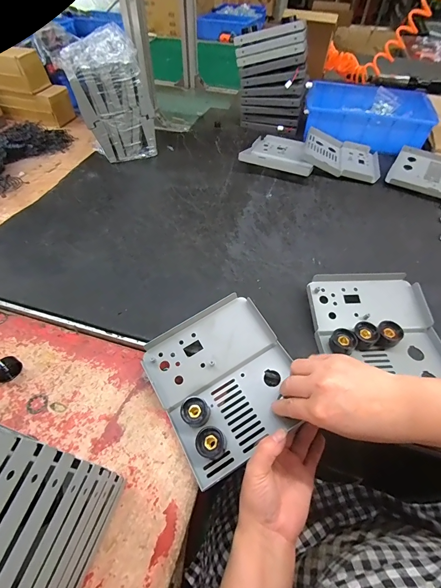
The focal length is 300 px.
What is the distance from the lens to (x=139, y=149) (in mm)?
722

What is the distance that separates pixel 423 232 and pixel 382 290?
0.22 metres

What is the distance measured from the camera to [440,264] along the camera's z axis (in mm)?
509

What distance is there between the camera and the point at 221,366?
372 millimetres

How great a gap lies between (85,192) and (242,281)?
0.40 m

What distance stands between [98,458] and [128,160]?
64.8 centimetres

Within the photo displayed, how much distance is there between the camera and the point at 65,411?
1.176 ft

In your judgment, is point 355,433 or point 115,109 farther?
point 115,109

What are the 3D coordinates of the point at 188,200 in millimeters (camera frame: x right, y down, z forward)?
(-65, -191, 620)

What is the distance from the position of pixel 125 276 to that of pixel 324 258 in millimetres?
324

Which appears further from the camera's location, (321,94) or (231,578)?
(321,94)

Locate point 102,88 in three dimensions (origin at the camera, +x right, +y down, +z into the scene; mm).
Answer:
(-239, -414, 612)

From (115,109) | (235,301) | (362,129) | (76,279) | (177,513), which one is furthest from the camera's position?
(362,129)

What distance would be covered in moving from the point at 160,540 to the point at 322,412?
19.7 centimetres

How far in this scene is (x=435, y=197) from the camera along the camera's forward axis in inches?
24.21

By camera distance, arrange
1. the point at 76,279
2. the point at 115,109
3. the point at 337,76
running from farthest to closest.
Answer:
the point at 337,76
the point at 115,109
the point at 76,279

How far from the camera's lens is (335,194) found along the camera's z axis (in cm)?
62.2

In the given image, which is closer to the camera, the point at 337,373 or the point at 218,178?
the point at 337,373

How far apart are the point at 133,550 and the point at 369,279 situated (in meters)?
0.42

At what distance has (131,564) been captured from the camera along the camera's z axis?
0.909ft

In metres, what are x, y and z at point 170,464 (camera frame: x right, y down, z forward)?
(-0.054, 0.184, 0.328)

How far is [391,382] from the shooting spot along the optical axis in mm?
267

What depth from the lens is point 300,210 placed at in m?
0.59
